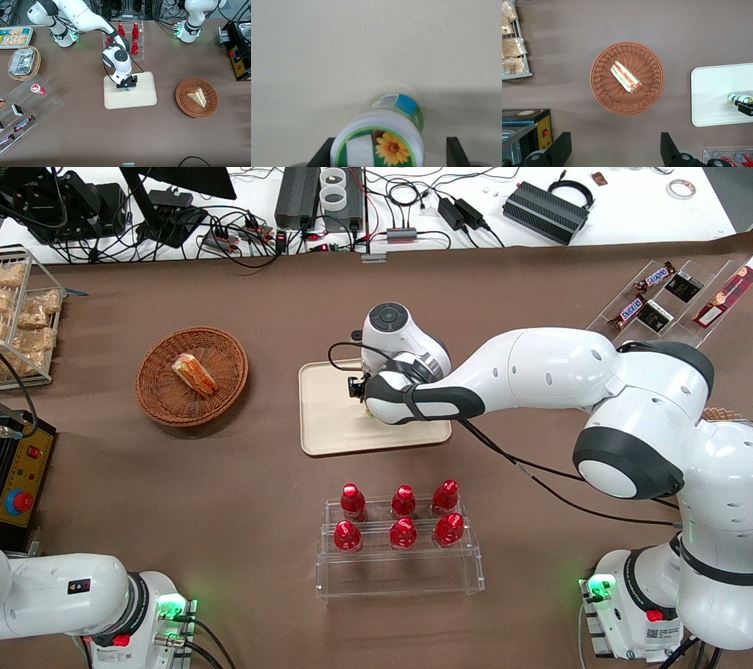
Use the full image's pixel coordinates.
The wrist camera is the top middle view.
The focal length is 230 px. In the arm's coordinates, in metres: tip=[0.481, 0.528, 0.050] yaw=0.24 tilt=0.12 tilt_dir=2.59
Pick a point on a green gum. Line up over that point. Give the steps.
Green gum: at (381, 158)
Going straight down, the gripper lands at: (393, 142)
Error right in the image ≈ -0.001 m
Error up in the image ≈ 0.004 m
Image right, in the arm's axes = (cos(yaw), sin(yaw)) = (cos(0.24), sin(0.24)) = (0.971, 0.238)
Image up, in the arm's axes = (-sin(yaw), cos(yaw)) = (-0.238, 0.971)
Move = error right × image right + error up × image up = -0.001 × (0.971, 0.238) + 0.004 × (-0.238, 0.971) = (-0.002, 0.004) m
Target = tip + move = (0.481, 0.528) + (-0.002, 0.004) = (0.479, 0.532) m
Distance to move = √((-0.002)² + 0.004²) = 0.004 m
Already lined up (within 0.02 m)? 0.004 < 0.02, so yes
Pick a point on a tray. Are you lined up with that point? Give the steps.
Tray: at (306, 41)
Going straight down, the gripper lands at: (393, 142)
Error right in the image ≈ -0.091 m
Error up in the image ≈ 0.075 m
Image right, in the arm's axes = (cos(yaw), sin(yaw)) = (cos(0.24), sin(0.24)) = (0.971, 0.238)
Image up, in the arm's axes = (-sin(yaw), cos(yaw)) = (-0.238, 0.971)
Move = error right × image right + error up × image up = -0.091 × (0.971, 0.238) + 0.075 × (-0.238, 0.971) = (-0.106, 0.051) m
Target = tip + move = (0.481, 0.528) + (-0.106, 0.051) = (0.375, 0.579) m
Distance to move = √((-0.106)² + 0.051²) = 0.118 m
Lined up (within 0.02 m)? 0.118 ≥ 0.02, so no
